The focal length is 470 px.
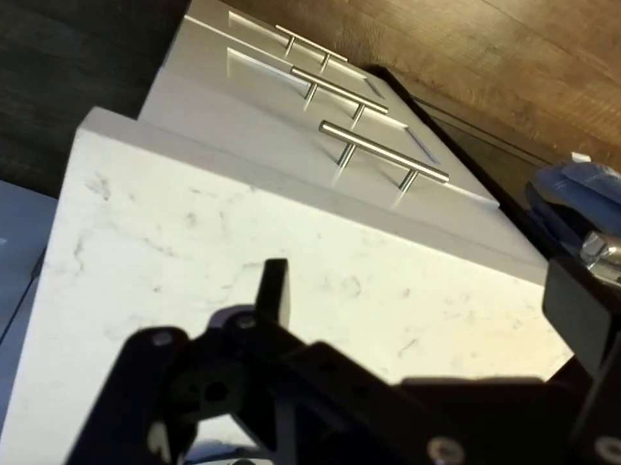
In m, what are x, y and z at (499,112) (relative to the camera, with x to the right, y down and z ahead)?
(0.546, -0.347, 1.350)

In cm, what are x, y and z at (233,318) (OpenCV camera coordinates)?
(-1.9, 2.1, 11.7)

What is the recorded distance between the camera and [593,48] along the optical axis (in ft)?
4.208

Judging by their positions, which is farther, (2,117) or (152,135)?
(2,117)

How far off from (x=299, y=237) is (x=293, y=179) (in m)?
0.047

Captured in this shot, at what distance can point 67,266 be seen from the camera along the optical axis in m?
0.335

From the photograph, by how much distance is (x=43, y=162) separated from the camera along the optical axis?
3.991 feet

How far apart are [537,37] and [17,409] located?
1.368m

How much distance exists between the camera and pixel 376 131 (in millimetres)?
701

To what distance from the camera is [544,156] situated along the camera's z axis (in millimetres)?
1303

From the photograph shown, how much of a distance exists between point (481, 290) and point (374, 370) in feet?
0.409

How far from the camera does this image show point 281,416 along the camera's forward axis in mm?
97

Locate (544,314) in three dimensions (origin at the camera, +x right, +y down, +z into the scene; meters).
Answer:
(0.079, 0.028, 0.157)

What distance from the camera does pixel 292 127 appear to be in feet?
1.689

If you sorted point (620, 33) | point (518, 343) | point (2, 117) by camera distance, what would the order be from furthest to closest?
1. point (620, 33)
2. point (2, 117)
3. point (518, 343)

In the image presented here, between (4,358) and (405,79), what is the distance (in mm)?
1085

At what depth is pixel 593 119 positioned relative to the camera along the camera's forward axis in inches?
55.64

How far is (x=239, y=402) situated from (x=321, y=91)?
2.278 ft

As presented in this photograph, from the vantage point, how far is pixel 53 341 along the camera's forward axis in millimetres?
370

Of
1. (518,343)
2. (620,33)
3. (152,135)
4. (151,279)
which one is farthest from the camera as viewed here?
(620,33)

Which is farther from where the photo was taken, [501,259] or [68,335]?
[501,259]

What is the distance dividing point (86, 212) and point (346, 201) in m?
0.183

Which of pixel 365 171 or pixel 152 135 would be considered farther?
pixel 365 171
